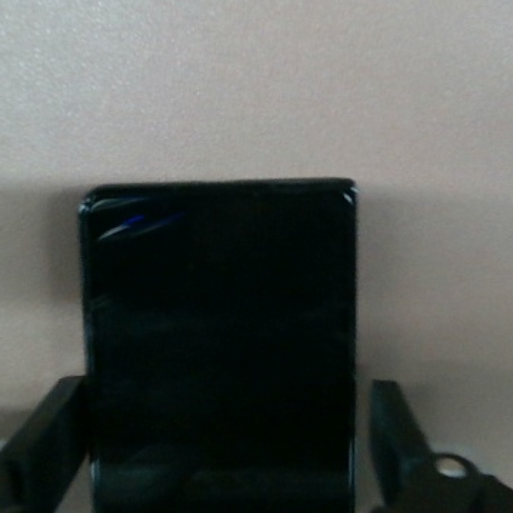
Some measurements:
Prompt: Which vertical way does the arm shift, in its camera's picture, to aim straight at the phone @ (x=219, y=340)?
Response: up

